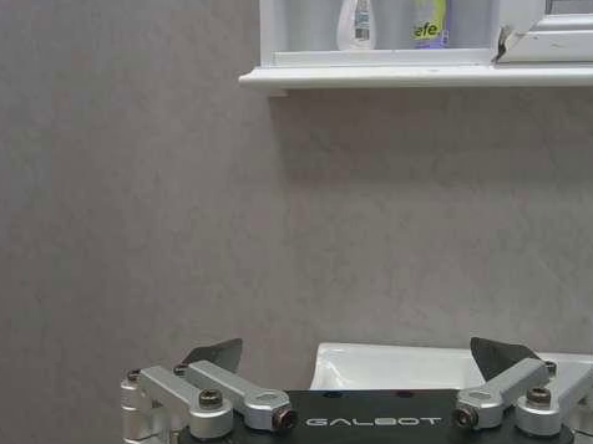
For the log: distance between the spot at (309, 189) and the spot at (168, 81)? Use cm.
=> 26.0 cm
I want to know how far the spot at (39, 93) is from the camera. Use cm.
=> 78.1 cm
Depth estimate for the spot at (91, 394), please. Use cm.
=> 84.5 cm
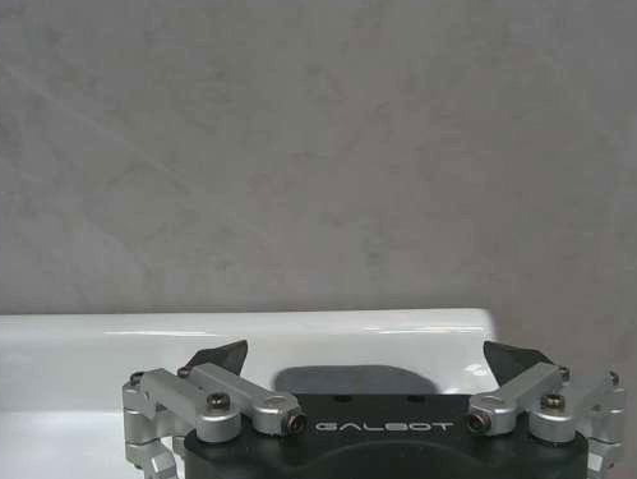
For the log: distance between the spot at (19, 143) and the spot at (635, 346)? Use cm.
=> 39.1 cm
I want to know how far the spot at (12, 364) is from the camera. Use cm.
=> 30.6 cm
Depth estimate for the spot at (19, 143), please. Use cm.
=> 26.8 cm
